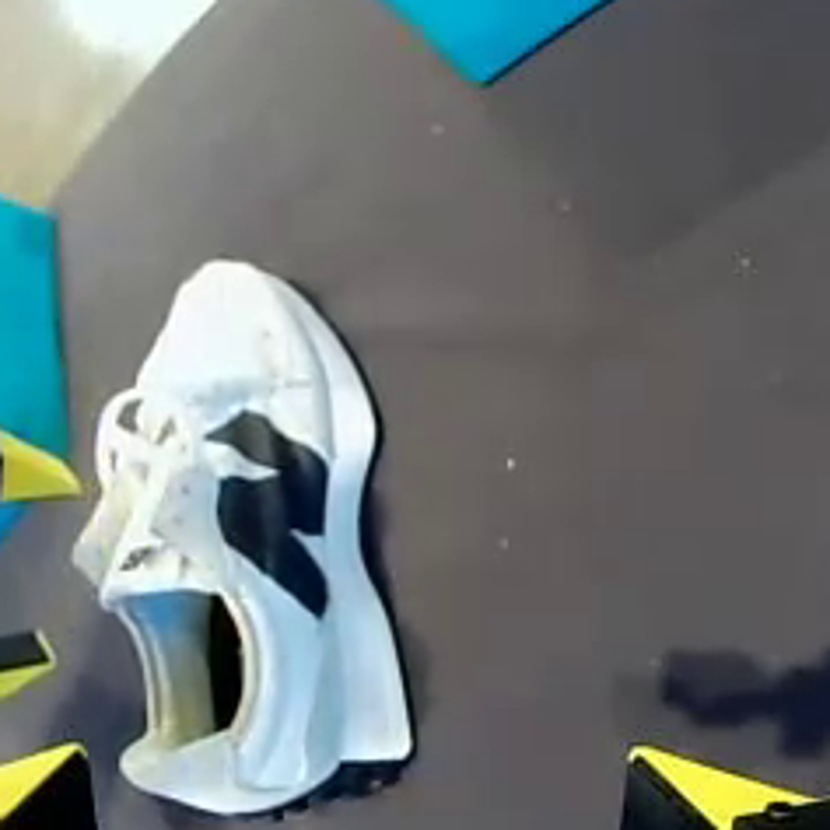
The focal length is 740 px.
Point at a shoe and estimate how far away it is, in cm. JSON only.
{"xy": [222, 558], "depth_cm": 29.3}
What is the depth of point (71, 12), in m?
3.16
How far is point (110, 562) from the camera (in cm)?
30.9
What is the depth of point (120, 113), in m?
0.62
